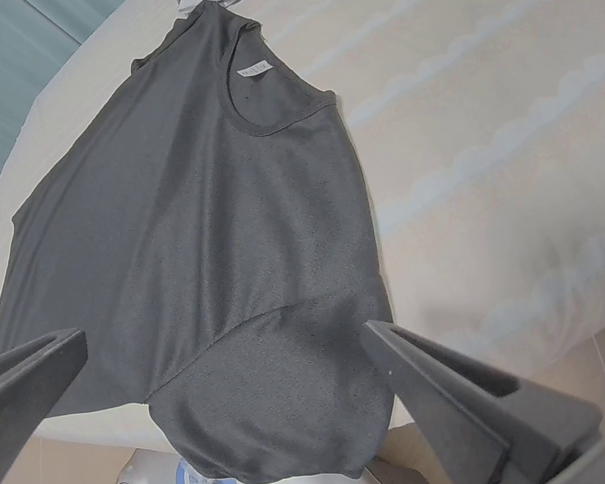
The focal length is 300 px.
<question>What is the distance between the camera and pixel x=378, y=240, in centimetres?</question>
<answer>17.6 cm</answer>
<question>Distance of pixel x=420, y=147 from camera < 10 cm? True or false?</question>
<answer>False</answer>
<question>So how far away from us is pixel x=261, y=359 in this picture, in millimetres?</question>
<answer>175 mm</answer>
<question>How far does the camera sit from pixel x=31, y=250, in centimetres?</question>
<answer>35.9 cm</answer>
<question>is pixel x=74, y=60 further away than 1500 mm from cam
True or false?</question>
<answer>False</answer>
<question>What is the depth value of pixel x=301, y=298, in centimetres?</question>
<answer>17.7 cm</answer>
